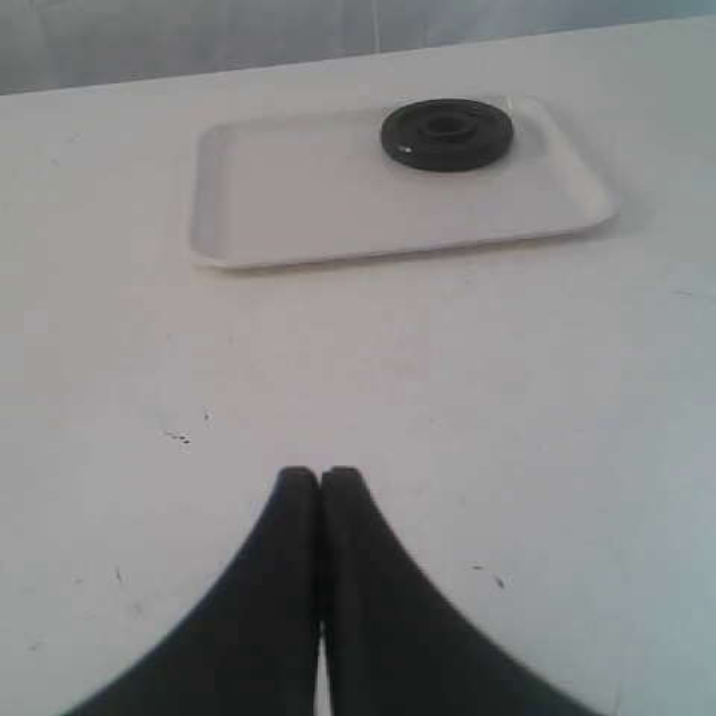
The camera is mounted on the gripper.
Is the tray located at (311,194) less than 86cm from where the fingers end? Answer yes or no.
Yes

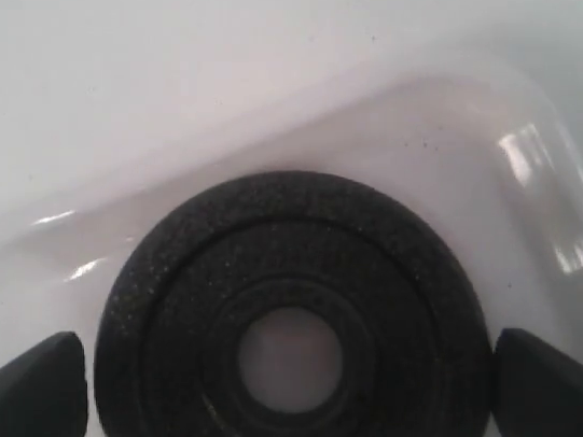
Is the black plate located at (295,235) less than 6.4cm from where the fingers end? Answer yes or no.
Yes

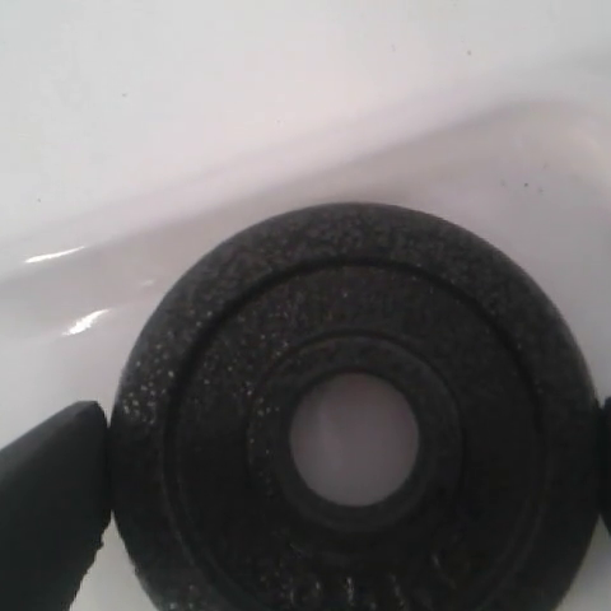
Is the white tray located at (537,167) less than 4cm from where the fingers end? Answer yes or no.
No

